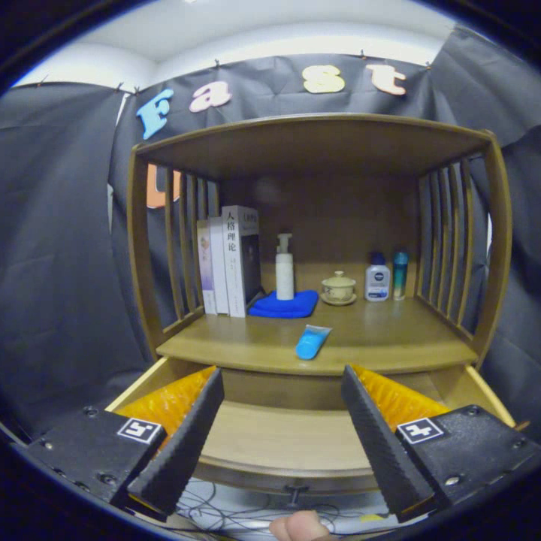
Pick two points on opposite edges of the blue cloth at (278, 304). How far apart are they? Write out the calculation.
Physical span ≈ 14.0 cm
Edges: (253, 304), (315, 304)
Span in the image = 315 − 253 = 62 px
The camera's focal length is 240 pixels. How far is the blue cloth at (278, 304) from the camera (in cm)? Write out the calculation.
Distance from the camera = focal length × physical span ÷ span in the image = 240 × 14.0 ÷ 62 = 54.2 cm
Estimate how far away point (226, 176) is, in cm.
53.1
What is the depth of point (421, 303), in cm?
54.0
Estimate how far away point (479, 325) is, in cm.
27.8
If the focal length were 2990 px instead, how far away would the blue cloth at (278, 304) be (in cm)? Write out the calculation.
Distance from the camera = focal length × physical span ÷ span in the image = 2990 × 14.0 ÷ 62 = 675.2 cm
